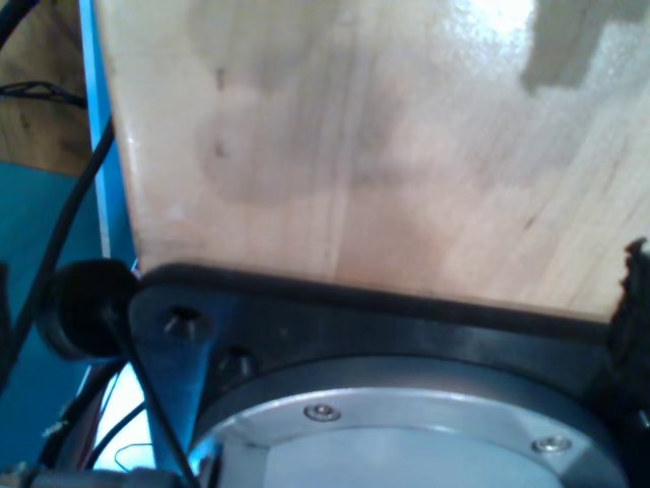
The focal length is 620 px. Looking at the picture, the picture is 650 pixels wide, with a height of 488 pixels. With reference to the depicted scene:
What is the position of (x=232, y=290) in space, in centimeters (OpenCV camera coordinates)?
(-2.0, 0.9, 13.4)

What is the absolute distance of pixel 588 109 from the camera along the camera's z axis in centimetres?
10.1

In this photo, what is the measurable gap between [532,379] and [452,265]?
37 mm

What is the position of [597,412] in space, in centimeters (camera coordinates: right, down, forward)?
(6.8, 4.1, 15.5)

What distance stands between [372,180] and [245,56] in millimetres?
32

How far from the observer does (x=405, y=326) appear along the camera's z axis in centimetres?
13.7

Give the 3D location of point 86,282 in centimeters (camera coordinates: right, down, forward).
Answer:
(-5.7, 0.8, 15.0)

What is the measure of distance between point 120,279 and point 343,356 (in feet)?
0.196

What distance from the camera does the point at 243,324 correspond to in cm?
14.1

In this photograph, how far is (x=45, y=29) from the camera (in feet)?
2.691

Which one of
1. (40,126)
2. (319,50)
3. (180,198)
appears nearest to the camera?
(319,50)

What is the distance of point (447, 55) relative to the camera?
0.318 feet

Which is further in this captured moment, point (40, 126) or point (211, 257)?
point (40, 126)

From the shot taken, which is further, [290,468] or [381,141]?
[290,468]

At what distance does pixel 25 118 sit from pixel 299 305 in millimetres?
907

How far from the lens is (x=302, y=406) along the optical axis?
143mm

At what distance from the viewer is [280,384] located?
13.9 cm

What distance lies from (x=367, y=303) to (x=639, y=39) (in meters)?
0.072

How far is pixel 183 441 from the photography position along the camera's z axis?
0.536 feet

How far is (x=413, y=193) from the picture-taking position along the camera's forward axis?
0.116 meters

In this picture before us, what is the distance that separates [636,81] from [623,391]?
3.21 inches

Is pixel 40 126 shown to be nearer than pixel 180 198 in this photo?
No

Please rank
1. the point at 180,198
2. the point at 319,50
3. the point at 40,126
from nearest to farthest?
the point at 319,50
the point at 180,198
the point at 40,126
